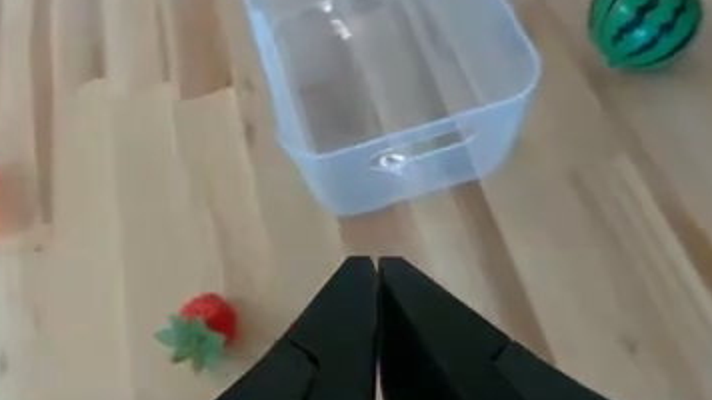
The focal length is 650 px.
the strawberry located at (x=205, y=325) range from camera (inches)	13.3
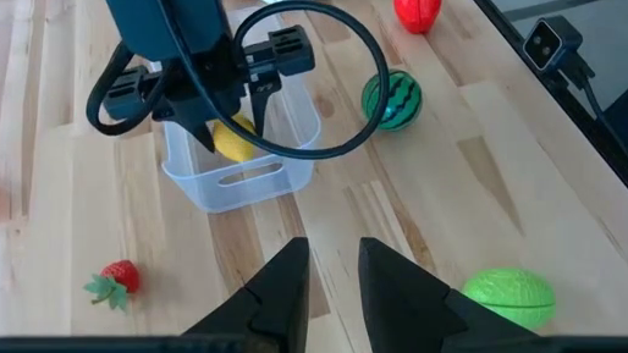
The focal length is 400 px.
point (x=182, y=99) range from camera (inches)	10.7
